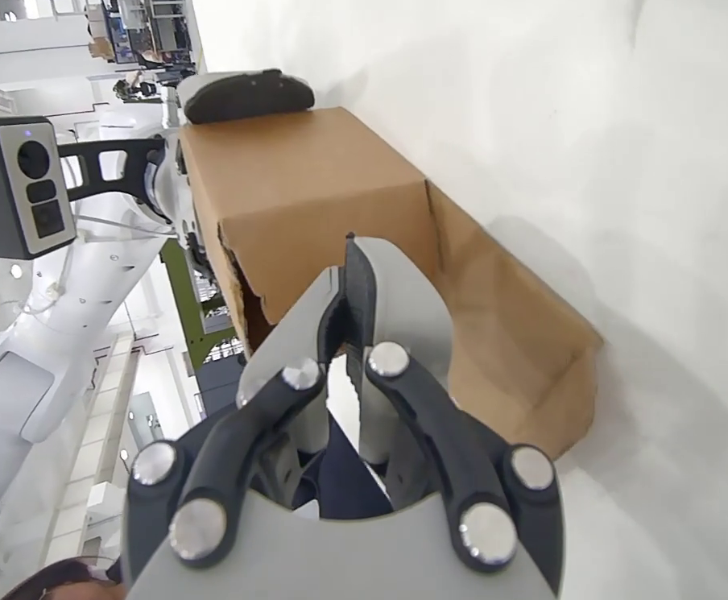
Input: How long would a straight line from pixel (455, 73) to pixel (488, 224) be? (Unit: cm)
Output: 4.6 centimeters
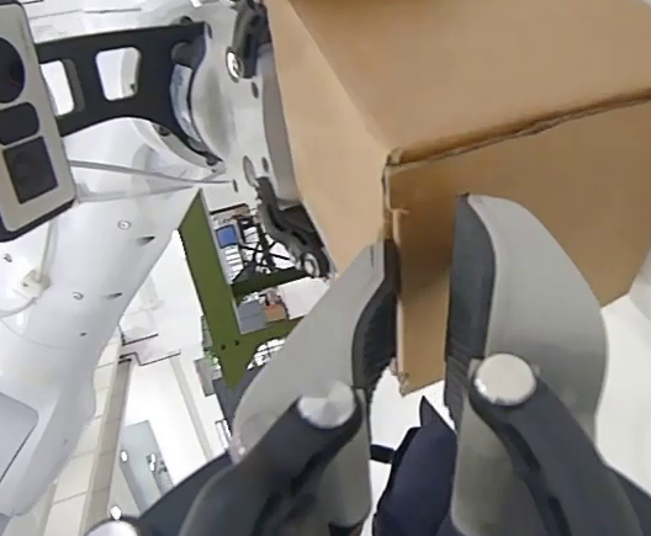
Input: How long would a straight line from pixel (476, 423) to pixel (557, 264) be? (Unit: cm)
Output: 3.1 centimeters
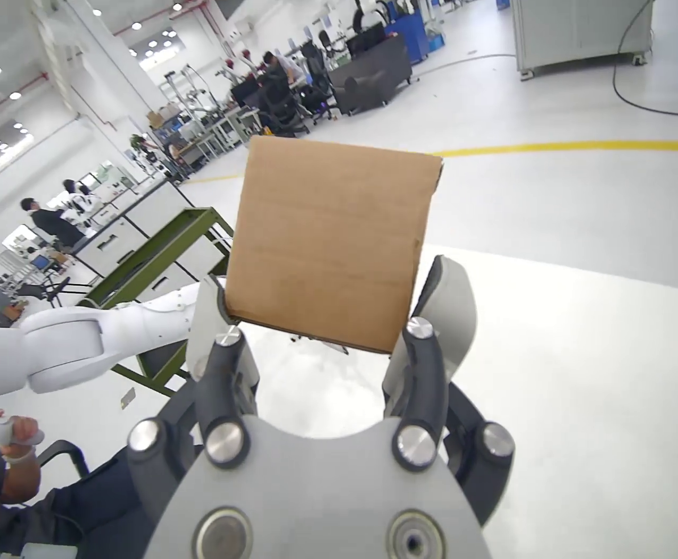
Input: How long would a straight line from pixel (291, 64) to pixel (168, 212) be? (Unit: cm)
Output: 371.1 centimeters
